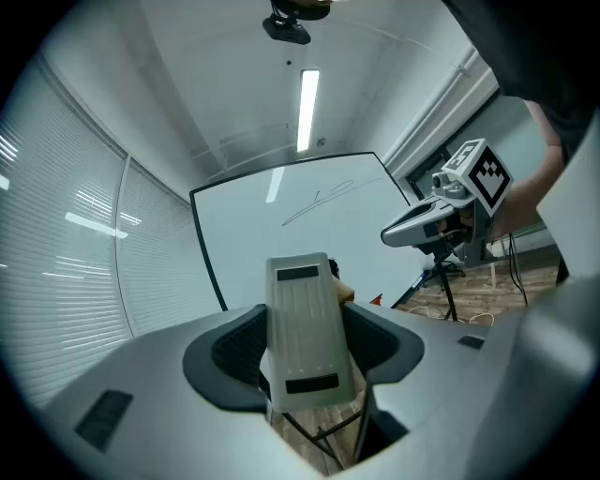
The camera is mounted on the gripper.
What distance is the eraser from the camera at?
I'd estimate 7.8cm.

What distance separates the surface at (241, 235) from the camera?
Its depth is about 61.8cm.

